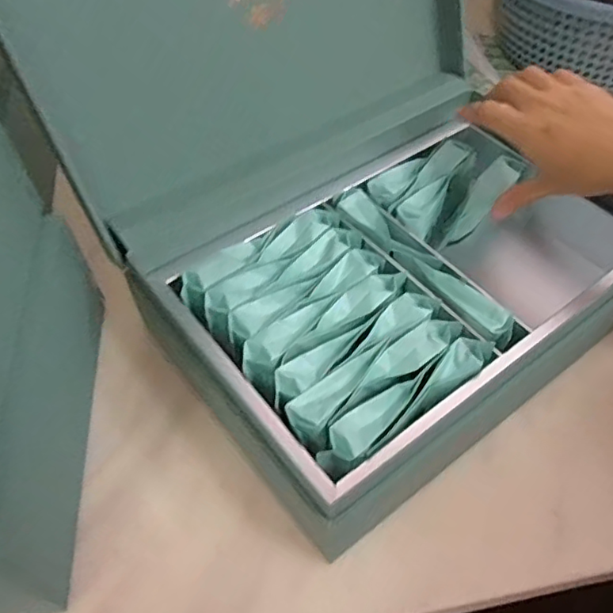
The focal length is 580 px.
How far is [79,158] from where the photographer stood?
393mm

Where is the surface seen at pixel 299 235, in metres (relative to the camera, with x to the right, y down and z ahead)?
(-0.003, -0.051, 0.447)

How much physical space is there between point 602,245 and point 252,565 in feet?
1.217

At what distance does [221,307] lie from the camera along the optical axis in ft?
1.317

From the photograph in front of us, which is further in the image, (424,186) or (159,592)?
(424,186)

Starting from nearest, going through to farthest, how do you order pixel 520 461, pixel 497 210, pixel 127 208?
pixel 520 461, pixel 127 208, pixel 497 210

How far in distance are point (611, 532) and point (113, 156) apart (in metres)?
0.411

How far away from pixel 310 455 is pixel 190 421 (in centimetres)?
11.1

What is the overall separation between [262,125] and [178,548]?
0.322 meters

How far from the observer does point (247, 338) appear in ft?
1.270

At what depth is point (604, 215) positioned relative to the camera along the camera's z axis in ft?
1.496

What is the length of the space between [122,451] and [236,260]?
155mm

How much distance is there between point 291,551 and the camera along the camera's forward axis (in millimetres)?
352

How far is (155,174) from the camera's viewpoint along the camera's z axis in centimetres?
43.2

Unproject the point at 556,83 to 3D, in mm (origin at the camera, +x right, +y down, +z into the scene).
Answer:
(186, -162, 423)

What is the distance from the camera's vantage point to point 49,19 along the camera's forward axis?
368 mm

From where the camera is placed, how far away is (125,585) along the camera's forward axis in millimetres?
346

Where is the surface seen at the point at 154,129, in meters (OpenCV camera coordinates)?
(-0.106, -0.122, 0.430)

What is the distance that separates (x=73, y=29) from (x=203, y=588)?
34.9 centimetres

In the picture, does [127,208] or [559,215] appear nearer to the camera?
[127,208]

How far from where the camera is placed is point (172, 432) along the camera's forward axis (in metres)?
0.403

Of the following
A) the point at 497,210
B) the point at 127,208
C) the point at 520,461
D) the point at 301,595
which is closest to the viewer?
the point at 301,595

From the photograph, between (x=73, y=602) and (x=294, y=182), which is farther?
(x=294, y=182)
